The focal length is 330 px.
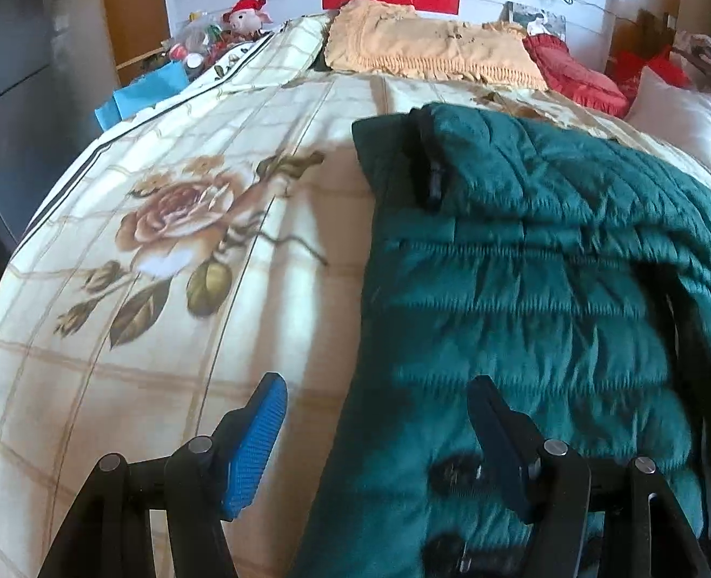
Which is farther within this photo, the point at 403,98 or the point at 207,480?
the point at 403,98

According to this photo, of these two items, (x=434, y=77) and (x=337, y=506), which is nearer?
(x=337, y=506)

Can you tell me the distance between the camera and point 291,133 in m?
0.395

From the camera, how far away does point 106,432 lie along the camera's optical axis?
153 millimetres

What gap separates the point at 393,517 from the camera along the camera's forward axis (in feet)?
0.351

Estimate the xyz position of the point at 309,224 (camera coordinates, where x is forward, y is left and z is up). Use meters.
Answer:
(0.267, 0.038, 0.053)

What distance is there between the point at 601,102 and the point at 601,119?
1.048 feet

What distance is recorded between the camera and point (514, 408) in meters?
0.135

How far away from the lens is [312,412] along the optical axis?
6.48 inches

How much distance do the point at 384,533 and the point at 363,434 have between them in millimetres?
44

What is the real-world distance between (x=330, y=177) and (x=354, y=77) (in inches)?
19.27

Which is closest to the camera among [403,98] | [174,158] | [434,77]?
[174,158]

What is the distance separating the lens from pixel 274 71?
724 mm

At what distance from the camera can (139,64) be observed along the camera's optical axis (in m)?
0.792

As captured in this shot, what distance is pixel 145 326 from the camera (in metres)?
0.207

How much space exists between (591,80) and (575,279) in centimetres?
100.9

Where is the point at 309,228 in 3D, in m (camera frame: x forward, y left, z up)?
(0.262, 0.037, 0.048)

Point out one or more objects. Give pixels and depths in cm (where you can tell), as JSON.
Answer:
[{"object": "grey cabinet", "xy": [2, 83]}, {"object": "stuffed toy", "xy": [245, 15]}, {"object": "white pillow", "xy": [678, 115]}, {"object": "yellow fringed cover", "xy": [424, 45], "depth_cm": 75.3}, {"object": "dark green quilted jacket", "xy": [559, 294], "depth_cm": 16.9}, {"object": "floral bedsheet", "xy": [164, 251], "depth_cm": 26.0}]
